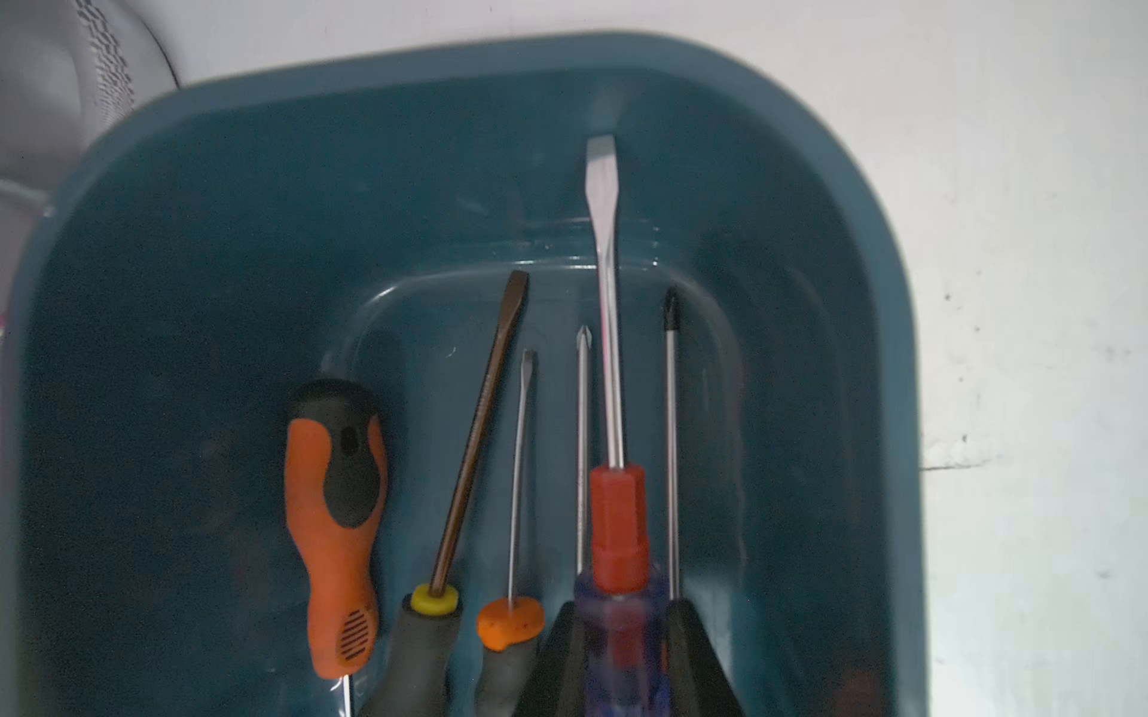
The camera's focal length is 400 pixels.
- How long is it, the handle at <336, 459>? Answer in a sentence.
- The physical length of the handle at <336, 459> comes to roughly 0.085 m.
